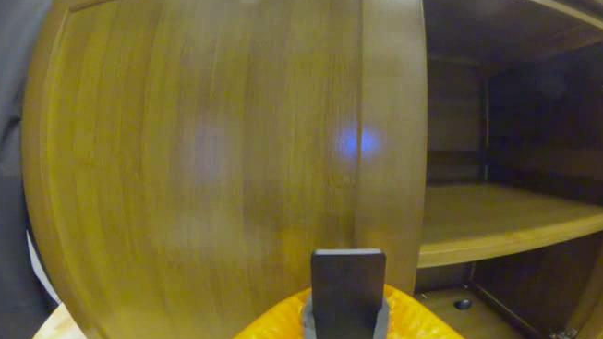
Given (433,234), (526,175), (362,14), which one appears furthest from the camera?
(526,175)

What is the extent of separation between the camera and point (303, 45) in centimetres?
14.6

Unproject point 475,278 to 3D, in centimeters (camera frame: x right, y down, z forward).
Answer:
(37.7, 29.2, 54.0)

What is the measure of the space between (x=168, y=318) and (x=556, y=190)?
488 mm

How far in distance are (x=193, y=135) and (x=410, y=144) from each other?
4.72 inches

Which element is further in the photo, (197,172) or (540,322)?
(540,322)

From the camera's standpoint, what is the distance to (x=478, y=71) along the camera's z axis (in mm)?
494

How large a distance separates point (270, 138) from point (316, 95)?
0.035 metres

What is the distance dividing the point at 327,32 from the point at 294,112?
0.053 metres

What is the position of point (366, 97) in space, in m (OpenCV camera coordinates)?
(0.033, -0.042, 0.146)

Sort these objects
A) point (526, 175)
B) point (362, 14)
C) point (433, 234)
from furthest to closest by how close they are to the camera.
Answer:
point (526, 175)
point (433, 234)
point (362, 14)

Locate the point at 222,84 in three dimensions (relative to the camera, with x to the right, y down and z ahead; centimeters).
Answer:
(-4.5, -5.2, 15.3)

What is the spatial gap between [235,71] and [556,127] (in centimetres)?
42.7

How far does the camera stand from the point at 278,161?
0.154 m

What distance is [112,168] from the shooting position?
6.66 inches

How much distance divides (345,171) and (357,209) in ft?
0.078

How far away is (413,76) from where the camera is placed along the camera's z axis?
0.471 ft

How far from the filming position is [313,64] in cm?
14.6

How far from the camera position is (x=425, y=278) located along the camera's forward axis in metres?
0.571

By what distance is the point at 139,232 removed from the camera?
0.559 ft

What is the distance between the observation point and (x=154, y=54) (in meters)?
0.156

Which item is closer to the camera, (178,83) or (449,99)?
(178,83)

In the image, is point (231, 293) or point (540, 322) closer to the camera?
point (231, 293)
